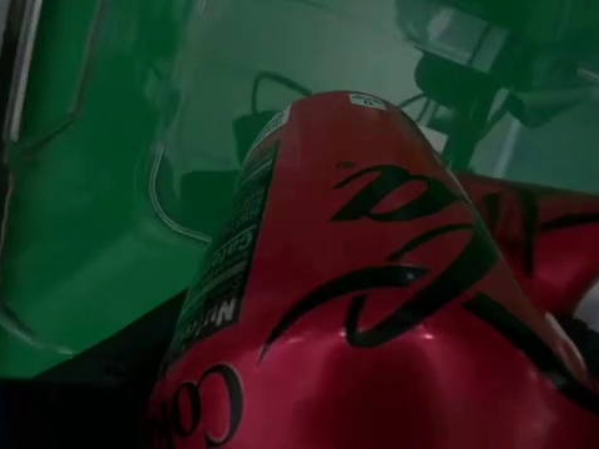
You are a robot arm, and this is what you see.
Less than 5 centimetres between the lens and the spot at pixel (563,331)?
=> No.
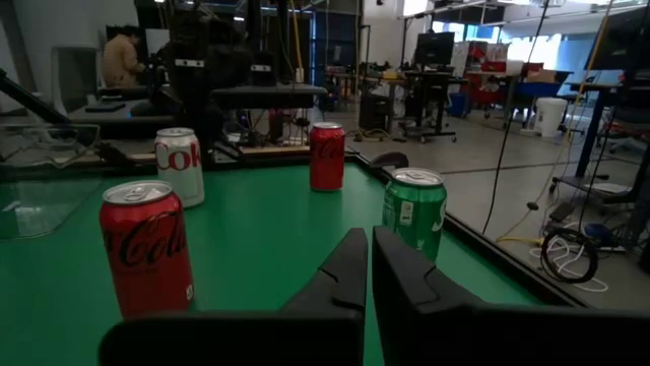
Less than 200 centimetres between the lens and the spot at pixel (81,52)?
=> No.
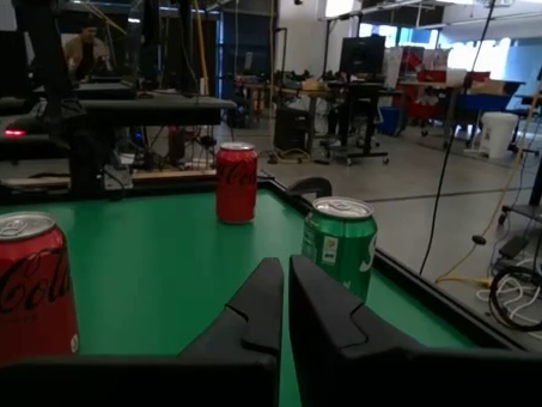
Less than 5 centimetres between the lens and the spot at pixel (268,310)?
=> No.
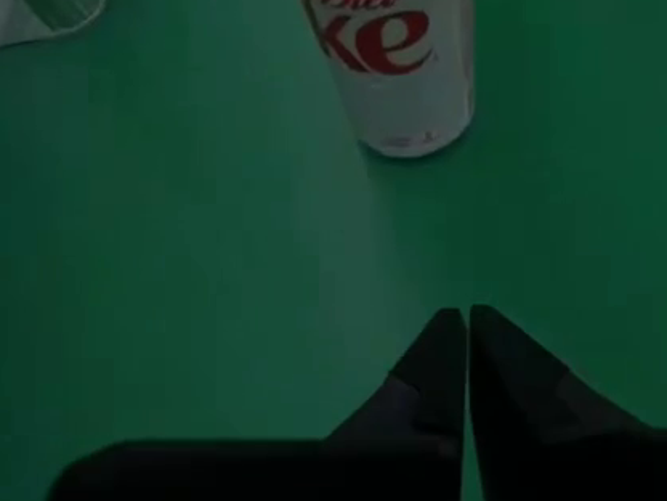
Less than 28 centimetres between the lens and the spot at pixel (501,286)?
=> Yes.
